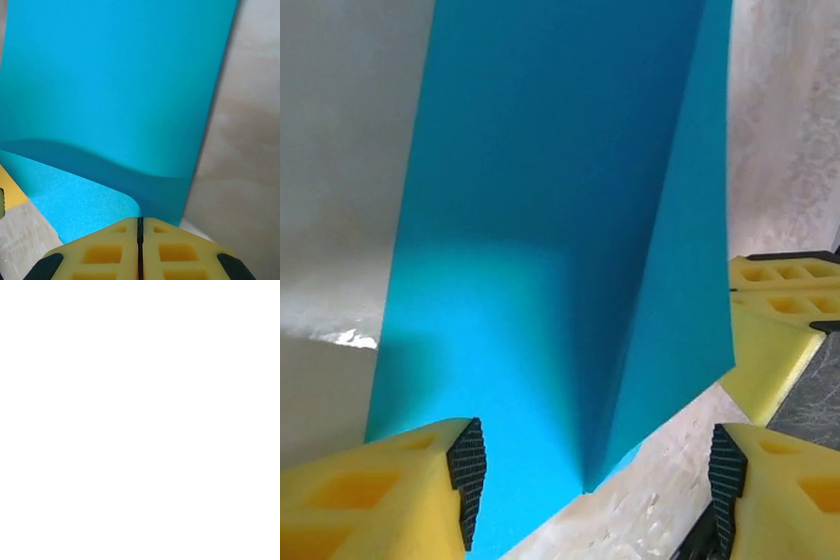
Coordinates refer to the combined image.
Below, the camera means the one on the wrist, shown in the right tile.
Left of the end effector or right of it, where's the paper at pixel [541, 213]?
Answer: left
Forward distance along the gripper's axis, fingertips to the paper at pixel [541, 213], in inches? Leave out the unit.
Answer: 1.4
